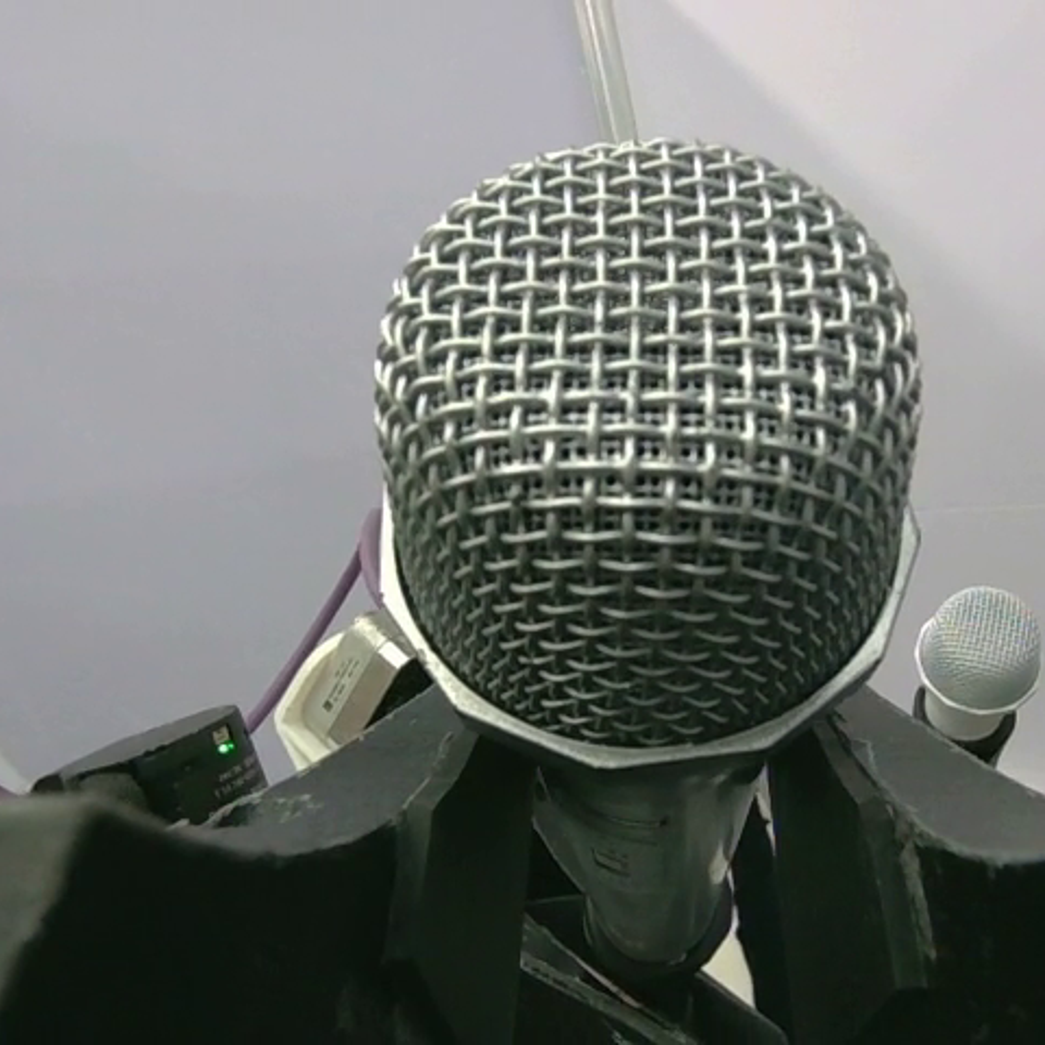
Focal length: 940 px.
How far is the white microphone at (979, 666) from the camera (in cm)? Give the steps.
True span ≈ 4.6 cm
Edges: (917, 666), (1039, 666)
Span in pixels = 1039 - 917 = 122 px
Depth = focal length × true span / span in pixels = 940 × 4.6 / 122 = 35.4 cm
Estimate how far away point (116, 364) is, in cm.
73.4
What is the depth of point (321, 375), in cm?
83.0
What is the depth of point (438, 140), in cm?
90.3
